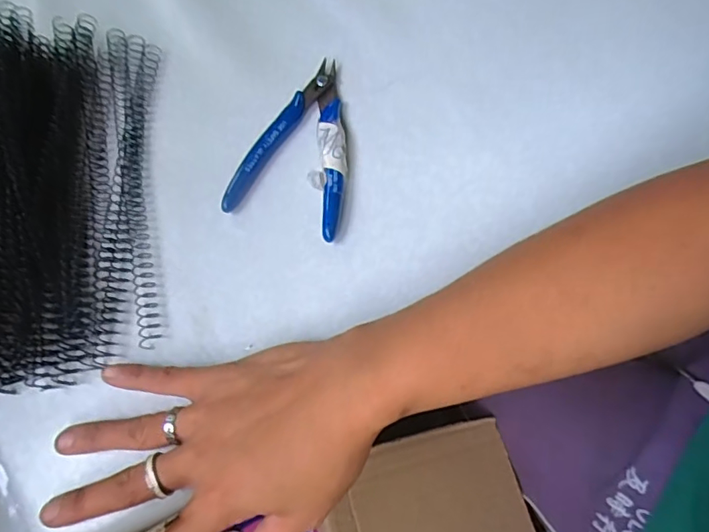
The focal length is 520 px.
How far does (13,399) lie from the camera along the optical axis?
277mm

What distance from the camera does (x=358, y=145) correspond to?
320mm

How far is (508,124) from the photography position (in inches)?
12.70

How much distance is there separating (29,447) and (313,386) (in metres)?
0.159

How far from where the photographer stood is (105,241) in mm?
300

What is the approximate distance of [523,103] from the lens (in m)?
0.331

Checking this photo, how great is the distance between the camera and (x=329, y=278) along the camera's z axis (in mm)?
291

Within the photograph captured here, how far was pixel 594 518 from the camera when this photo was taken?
372 millimetres

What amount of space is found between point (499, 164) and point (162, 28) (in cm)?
25.0

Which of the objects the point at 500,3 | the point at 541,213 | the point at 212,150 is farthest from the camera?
the point at 500,3

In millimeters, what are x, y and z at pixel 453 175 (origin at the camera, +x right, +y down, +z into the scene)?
(60, -54, 312)

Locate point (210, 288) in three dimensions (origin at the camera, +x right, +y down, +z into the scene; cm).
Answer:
(-8.2, 1.3, 29.5)

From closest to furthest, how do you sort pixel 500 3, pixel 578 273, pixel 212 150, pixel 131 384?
pixel 578 273, pixel 131 384, pixel 212 150, pixel 500 3

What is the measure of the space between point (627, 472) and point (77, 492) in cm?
34.9

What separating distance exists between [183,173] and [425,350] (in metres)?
0.193

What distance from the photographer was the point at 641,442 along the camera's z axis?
0.373 m

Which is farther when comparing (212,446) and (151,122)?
(151,122)

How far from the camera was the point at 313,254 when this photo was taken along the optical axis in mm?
297

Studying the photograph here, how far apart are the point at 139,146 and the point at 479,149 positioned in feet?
0.699

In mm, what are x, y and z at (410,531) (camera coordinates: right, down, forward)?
(42, 199, 387)

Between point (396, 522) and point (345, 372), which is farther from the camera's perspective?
point (396, 522)

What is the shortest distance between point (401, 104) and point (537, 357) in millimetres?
186
